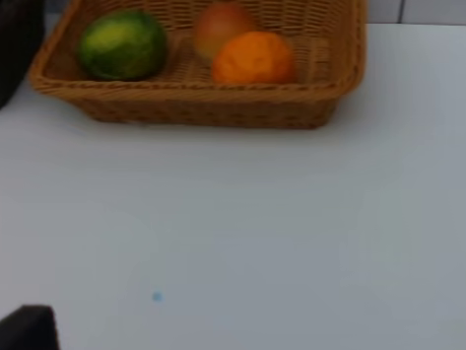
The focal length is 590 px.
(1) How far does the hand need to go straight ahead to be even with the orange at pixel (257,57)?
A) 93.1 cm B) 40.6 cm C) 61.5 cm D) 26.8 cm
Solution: B) 40.6 cm
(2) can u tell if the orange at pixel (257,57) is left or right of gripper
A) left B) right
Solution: A) left
